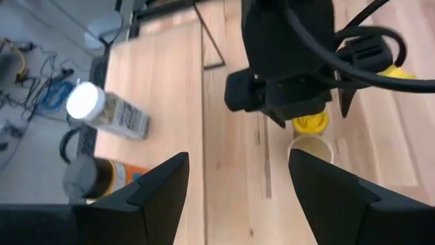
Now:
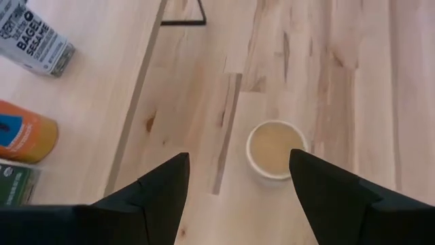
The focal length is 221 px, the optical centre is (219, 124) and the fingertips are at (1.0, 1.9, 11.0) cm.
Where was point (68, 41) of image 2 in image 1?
[147, 114]
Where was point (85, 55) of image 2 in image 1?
[158, 120]
